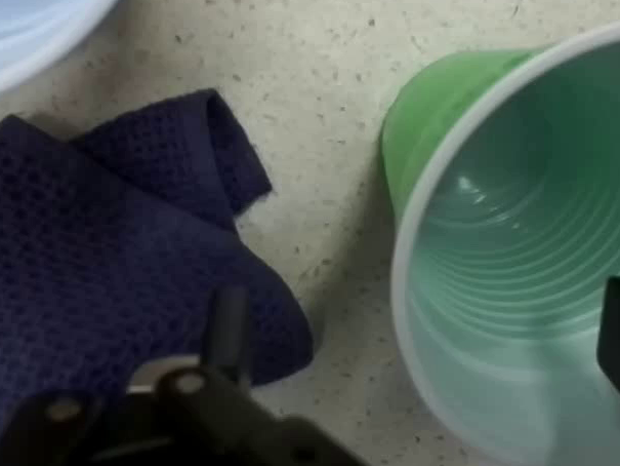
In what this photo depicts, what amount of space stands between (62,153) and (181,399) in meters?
0.122

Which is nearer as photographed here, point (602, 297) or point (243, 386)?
point (243, 386)

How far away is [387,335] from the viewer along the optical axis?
266 mm

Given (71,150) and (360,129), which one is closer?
(71,150)

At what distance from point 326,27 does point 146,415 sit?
15.0 centimetres

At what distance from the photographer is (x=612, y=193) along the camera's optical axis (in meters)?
0.214

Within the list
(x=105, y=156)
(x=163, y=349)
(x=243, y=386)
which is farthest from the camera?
(x=105, y=156)

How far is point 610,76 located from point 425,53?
5.9 cm

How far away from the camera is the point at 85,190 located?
0.214m

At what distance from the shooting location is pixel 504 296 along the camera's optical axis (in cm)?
21.8

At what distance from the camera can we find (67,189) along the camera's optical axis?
212 mm

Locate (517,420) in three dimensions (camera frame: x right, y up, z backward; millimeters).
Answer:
(47, -42, -171)

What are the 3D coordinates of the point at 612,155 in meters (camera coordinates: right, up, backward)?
(0.084, 0.022, -0.213)

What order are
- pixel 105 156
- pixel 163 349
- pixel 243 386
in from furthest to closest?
pixel 105 156, pixel 163 349, pixel 243 386

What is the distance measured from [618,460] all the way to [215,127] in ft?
0.473

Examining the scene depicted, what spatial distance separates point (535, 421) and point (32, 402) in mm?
113

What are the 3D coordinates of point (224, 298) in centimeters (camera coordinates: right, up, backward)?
(-1.7, -1.3, -15.1)

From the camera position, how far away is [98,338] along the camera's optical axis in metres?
0.196

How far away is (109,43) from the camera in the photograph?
0.228m

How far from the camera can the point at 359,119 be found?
242 mm

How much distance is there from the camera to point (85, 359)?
0.194 metres

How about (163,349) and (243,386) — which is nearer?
(243,386)

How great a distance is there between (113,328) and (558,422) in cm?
11.3
